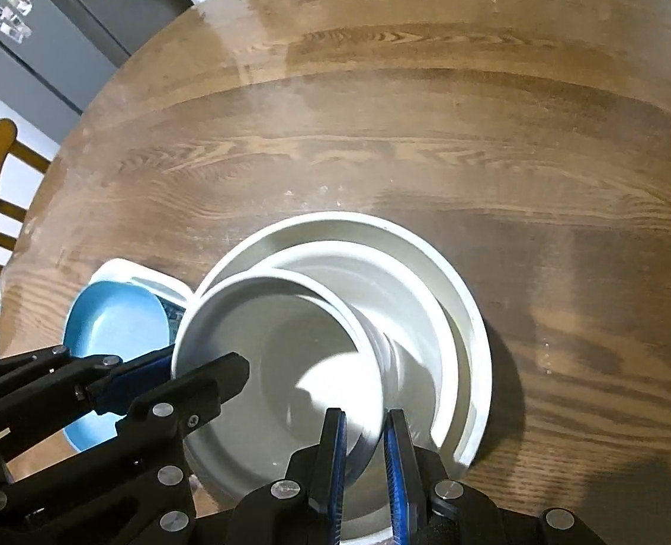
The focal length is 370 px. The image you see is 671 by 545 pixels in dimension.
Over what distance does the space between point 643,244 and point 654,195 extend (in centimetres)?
4.3

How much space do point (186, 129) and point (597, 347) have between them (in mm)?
379

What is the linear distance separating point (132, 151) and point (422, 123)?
31.0cm

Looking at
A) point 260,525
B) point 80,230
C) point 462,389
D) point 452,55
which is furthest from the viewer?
point 80,230

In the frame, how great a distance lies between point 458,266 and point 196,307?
0.14 meters

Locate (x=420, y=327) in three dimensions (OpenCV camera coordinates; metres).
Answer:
(0.032, 0.021, 0.135)

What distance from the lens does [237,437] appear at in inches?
5.52

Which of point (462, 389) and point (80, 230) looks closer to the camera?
point (462, 389)

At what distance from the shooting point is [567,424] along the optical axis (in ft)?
0.47

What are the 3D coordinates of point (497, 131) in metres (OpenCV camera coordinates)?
(0.106, -0.099, 0.217)

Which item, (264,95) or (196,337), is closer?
(196,337)

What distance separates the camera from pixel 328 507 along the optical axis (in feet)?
0.23

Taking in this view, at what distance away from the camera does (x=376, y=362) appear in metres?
0.11

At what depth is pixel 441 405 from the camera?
0.12m

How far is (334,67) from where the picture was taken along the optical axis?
29.0 cm

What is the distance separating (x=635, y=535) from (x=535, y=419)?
0.319 feet

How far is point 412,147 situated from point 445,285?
132 millimetres

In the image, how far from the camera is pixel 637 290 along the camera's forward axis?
0.15m

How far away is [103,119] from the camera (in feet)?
1.43

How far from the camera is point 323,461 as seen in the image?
8.7 cm

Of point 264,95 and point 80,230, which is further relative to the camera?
point 80,230

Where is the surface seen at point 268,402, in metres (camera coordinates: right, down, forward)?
(-0.030, 0.057, 0.153)

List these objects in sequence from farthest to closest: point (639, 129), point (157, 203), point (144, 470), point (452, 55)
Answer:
point (157, 203) → point (452, 55) → point (639, 129) → point (144, 470)
